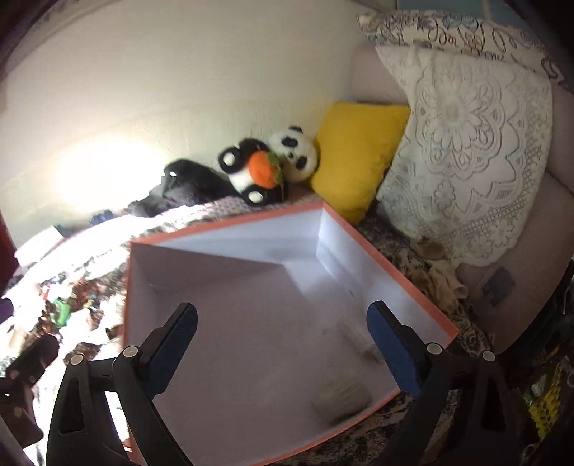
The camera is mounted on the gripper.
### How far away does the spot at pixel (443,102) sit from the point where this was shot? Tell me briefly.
34.9 cm, roughly.

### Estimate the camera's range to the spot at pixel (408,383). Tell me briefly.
6.0 cm.

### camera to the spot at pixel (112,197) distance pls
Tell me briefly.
Roughly 62.8 cm from the viewpoint.

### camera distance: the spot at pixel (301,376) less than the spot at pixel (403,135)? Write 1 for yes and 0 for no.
1

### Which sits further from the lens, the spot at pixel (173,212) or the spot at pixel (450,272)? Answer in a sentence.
The spot at pixel (173,212) is the more distant one.

